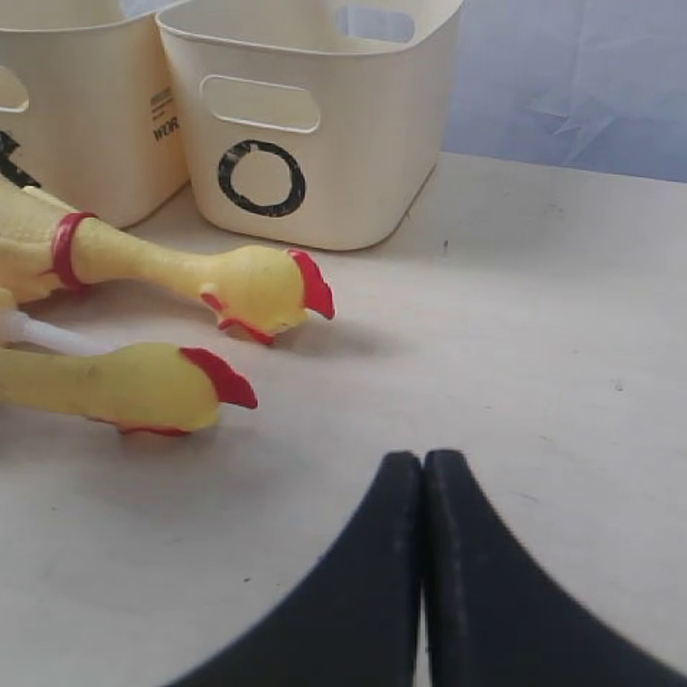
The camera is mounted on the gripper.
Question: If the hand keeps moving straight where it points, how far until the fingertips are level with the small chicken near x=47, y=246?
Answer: 30.3 cm

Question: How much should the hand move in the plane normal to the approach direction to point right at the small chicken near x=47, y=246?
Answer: left 21.5 cm; down 3.6 cm

